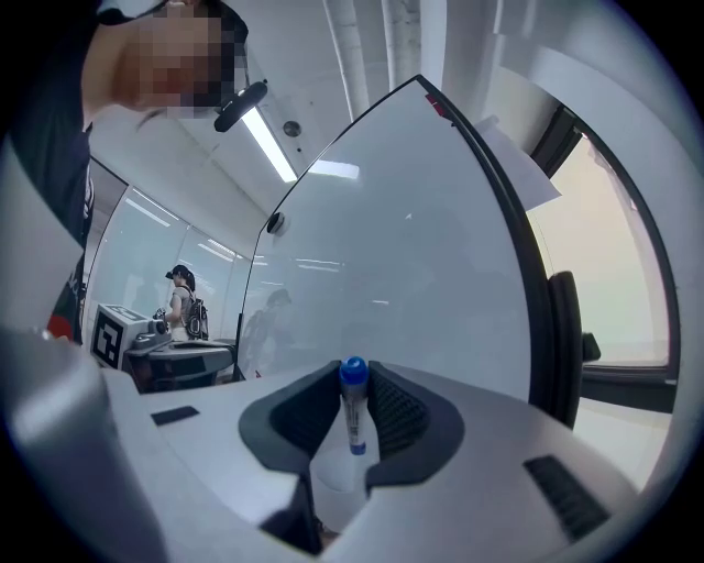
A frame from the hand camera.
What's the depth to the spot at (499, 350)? about 0.105 m
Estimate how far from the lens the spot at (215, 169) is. about 1.956 m
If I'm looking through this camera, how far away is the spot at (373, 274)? about 0.231 m
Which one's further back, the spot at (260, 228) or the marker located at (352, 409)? the spot at (260, 228)
